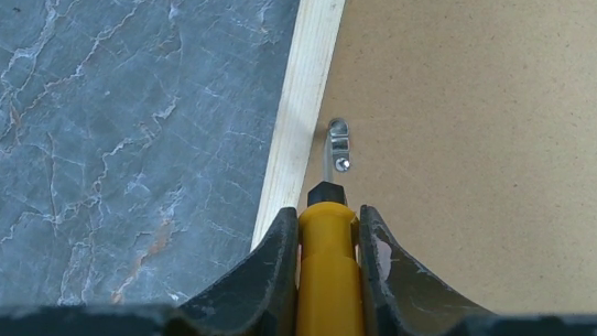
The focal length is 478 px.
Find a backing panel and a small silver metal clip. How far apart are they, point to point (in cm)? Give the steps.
Backing panel: at (580, 112), depth ≈ 19.1 cm
Small silver metal clip: at (338, 144), depth ≈ 20.0 cm
Gap in the image plane ≈ 9.8 cm
Depth gap = 20.0 − 19.1 = 0.9 cm
Distance = √(gap in the image plane² + depth gap²) = √(9.8² + 0.9²) = 9.8 cm
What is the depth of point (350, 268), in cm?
10.8
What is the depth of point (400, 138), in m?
0.204
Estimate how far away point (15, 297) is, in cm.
25.5
